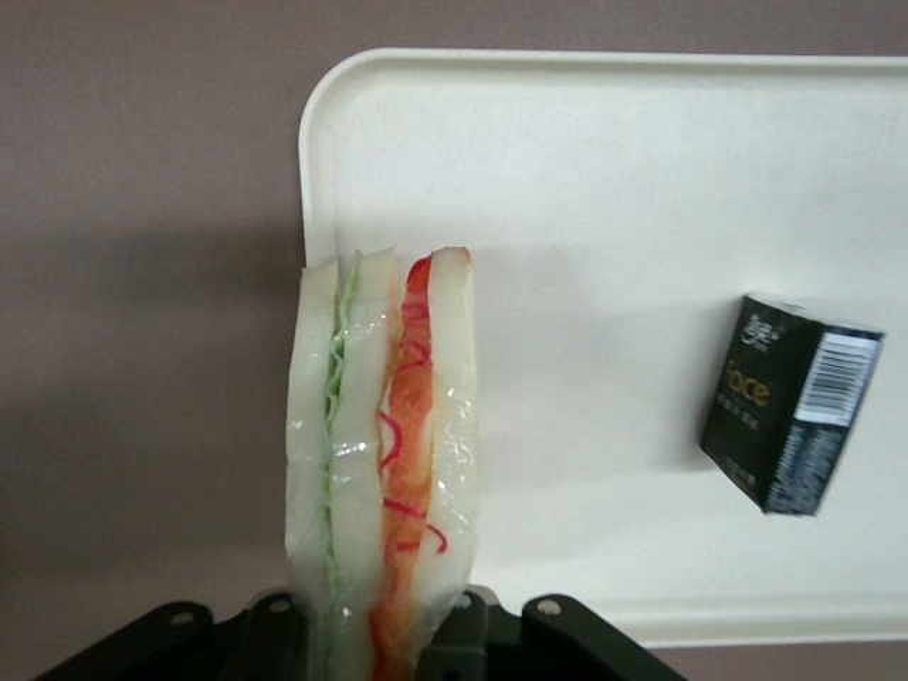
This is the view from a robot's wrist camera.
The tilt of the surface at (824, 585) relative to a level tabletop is 1°.
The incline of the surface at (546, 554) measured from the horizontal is 0°.
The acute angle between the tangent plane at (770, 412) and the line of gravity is 3°.
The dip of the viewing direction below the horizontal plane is 75°.
